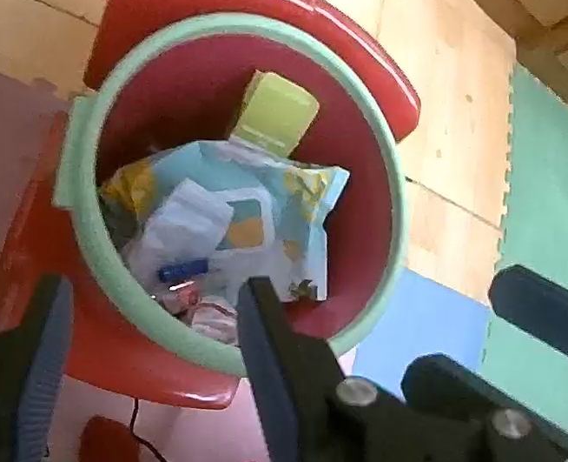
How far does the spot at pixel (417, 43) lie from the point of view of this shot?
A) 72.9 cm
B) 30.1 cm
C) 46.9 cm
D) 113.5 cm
D)
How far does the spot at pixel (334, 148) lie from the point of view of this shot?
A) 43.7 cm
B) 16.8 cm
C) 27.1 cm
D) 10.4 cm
A)
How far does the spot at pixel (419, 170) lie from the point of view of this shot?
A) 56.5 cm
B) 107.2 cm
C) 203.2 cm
B)
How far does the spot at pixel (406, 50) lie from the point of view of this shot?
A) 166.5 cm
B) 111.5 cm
B)
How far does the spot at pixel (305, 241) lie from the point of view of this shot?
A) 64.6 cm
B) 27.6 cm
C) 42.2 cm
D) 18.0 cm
C)
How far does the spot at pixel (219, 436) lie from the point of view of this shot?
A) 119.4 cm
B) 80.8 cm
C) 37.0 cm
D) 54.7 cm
B)
